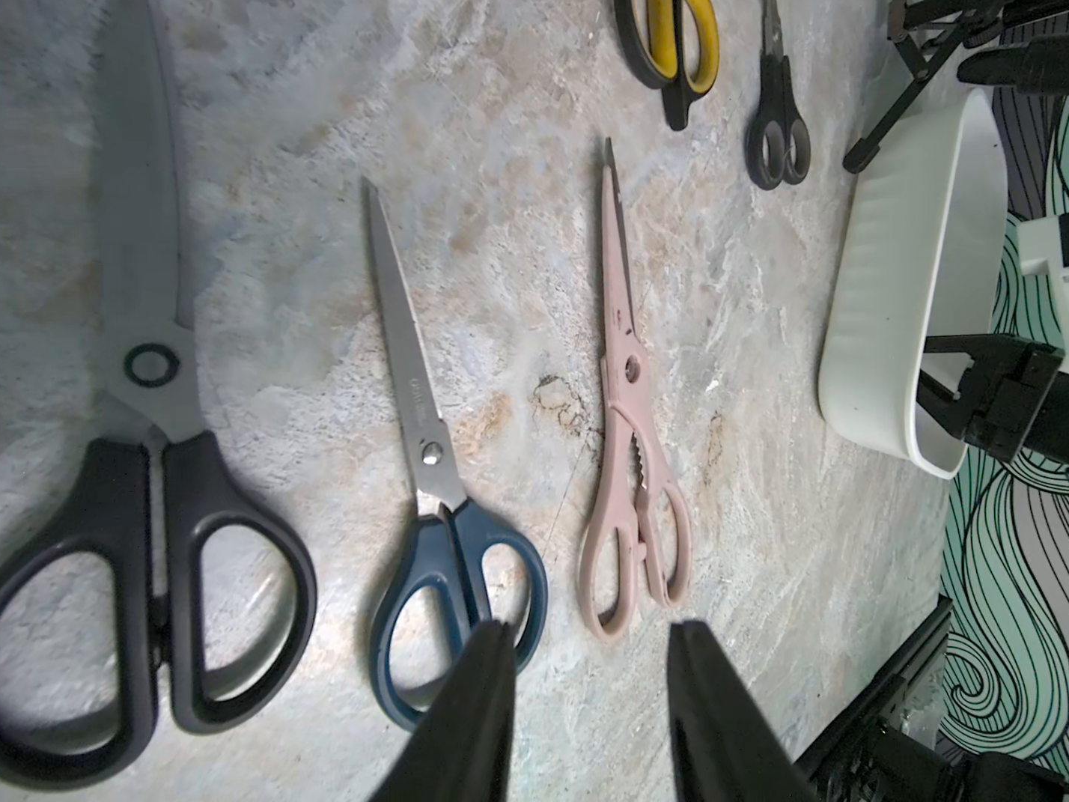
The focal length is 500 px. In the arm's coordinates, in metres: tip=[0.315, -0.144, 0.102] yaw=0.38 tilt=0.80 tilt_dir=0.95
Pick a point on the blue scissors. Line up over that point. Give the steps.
Blue scissors: pixel (454, 532)
Where the gripper would land: (401, 506)
Error right in the picture ≈ 0.014 m
Error up in the picture ≈ -0.010 m
Picture right, in the arm's axes = (cos(yaw), sin(yaw)) = (cos(0.38), sin(0.38)) = (0.929, 0.371)
Picture up, in the arm's axes = (-sin(yaw), cos(yaw)) = (-0.371, 0.929)
Move = error right · picture right + error up · picture up = 0.014 · (0.929, 0.371) + (-0.010) · (-0.371, 0.929) = (0.017, -0.004) m
New position = tip + move = (0.315, -0.144) + (0.017, -0.004) = (0.332, -0.148) m
Length of the move = √(0.017² + (-0.004)²) = 0.017 m
Lined up before moving (within 0.02 m)? 0.017 < 0.02, so yes
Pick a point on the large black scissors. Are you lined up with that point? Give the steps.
Large black scissors: pixel (149, 413)
Where the gripper would land: (401, 506)
Error right in the picture ≈ -0.061 m
Error up in the picture ≈ 0.037 m
Picture right, in the arm's axes = (cos(yaw), sin(yaw)) = (cos(0.38), sin(0.38)) = (0.929, 0.371)
Picture up, in the arm's axes = (-sin(yaw), cos(yaw)) = (-0.371, 0.929)
Move = error right · picture right + error up · picture up = -0.061 · (0.929, 0.371) + 0.037 · (-0.371, 0.929) = (-0.070, 0.012) m
New position = tip + move = (0.315, -0.144) + (-0.070, 0.012) = (0.245, -0.132) m
Length of the move = √((-0.070)² + 0.012²) = 0.071 m
Lined up (within 0.02 m)? 0.071 ≥ 0.02, so no
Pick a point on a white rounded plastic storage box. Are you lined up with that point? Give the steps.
White rounded plastic storage box: pixel (927, 207)
Where the gripper would land: (401, 506)
Error right in the picture ≈ 0.310 m
Error up in the picture ≈ 0.123 m
Picture right, in the arm's axes = (cos(yaw), sin(yaw)) = (cos(0.38), sin(0.38)) = (0.929, 0.371)
Picture up, in the arm's axes = (-sin(yaw), cos(yaw)) = (-0.371, 0.929)
Move = error right · picture right + error up · picture up = 0.310 · (0.929, 0.371) + 0.123 · (-0.371, 0.929) = (0.242, 0.229) m
New position = tip + move = (0.315, -0.144) + (0.242, 0.229) = (0.557, 0.085) m
Length of the move = √(0.242² + 0.229²) = 0.333 m
Lined up (within 0.02 m)? 0.333 ≥ 0.02, so no
